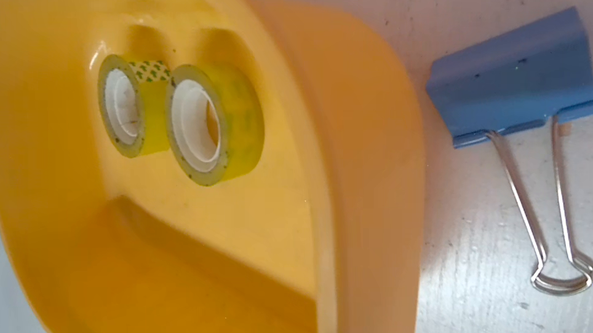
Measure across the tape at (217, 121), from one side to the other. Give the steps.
Real size ≈ 4.3 cm
Opposite edges: (169, 126), (262, 123)
Size in pixels = √((262 − 169)² + (126 − 123)²) = 93 px
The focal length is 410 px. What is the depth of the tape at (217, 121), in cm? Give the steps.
Distance = focal length × real size ÷ size in pixels = 410 × 4.3 ÷ 93 = 19.0 cm
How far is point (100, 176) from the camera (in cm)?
25.9
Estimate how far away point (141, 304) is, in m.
0.221
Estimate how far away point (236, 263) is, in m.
0.215
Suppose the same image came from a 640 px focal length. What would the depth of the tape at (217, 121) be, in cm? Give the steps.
Distance = focal length × real size ÷ size in pixels = 640 × 4.3 ÷ 93 = 29.6 cm
